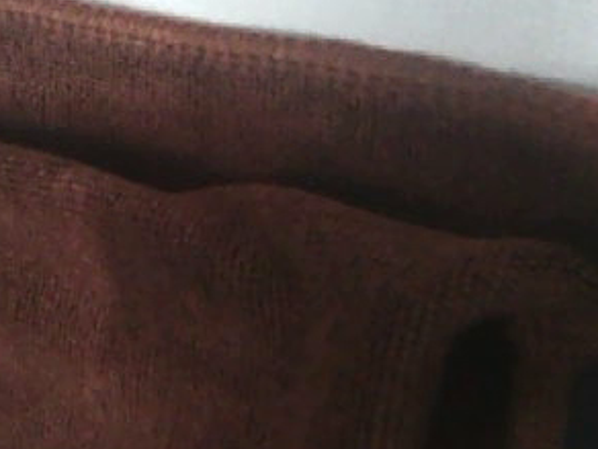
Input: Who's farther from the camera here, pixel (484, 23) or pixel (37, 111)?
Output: I think pixel (37, 111).
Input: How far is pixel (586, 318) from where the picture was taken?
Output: Pixel (586, 318) sits about 12.5cm away.
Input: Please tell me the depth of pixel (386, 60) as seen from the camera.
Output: 13.5cm or so.
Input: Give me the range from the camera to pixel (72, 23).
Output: Depth: 15.5cm.
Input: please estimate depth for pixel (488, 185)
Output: Depth: 13.2cm.
